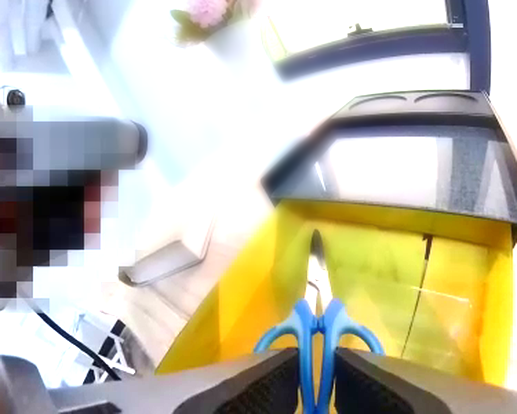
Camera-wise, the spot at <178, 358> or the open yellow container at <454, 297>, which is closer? open yellow container at <454, 297>
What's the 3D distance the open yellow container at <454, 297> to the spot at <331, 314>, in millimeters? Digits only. 93
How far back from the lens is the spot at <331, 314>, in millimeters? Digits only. 106
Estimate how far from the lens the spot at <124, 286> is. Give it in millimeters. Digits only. 365
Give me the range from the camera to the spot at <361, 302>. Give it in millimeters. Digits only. 132
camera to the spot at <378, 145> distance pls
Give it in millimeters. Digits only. 188
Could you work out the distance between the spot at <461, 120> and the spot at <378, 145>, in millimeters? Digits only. 97
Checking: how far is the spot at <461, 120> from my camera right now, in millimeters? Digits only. 148
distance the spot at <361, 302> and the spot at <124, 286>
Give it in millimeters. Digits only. 414
